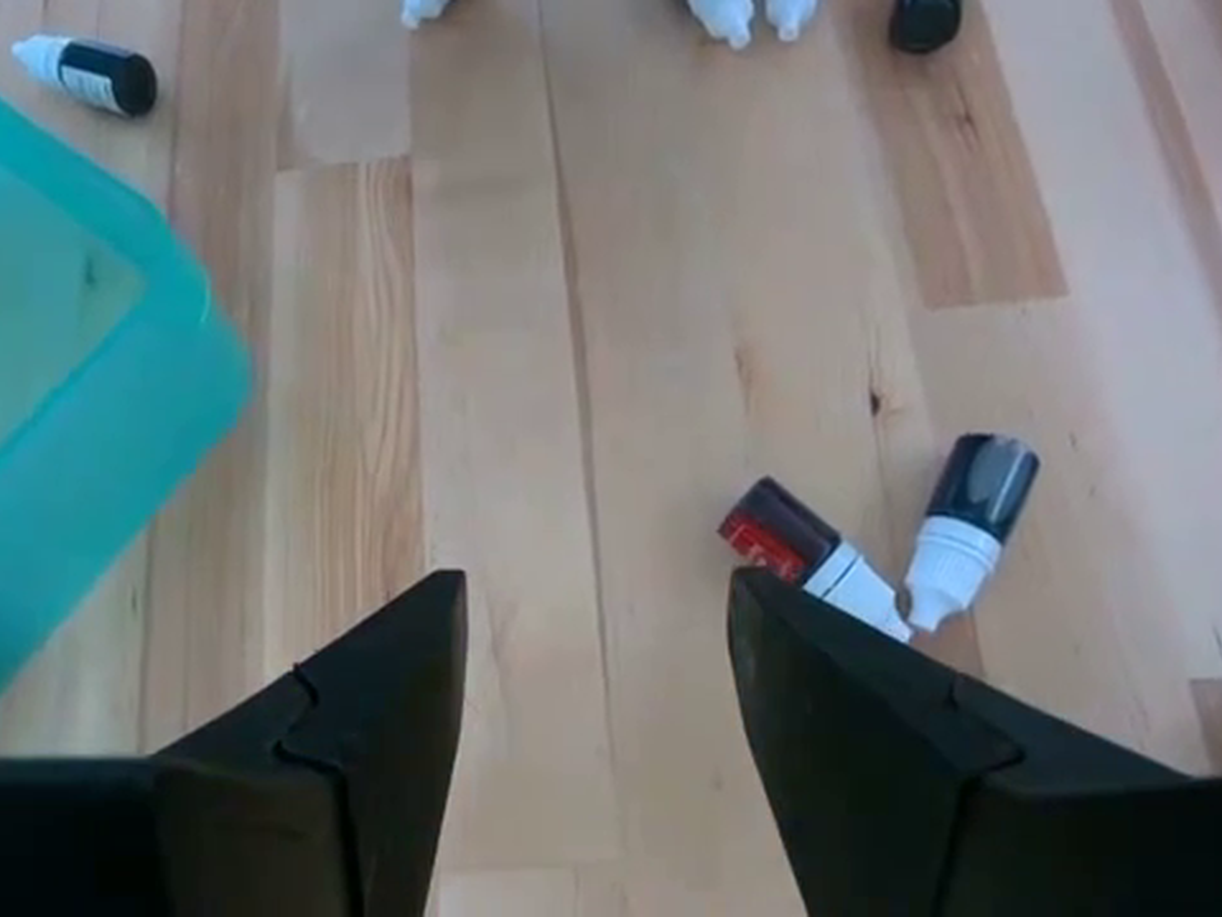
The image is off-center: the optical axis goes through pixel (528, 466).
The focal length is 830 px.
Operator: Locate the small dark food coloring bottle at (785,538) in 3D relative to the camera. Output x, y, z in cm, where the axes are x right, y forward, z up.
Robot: (6.0, 19.1, -1.7)
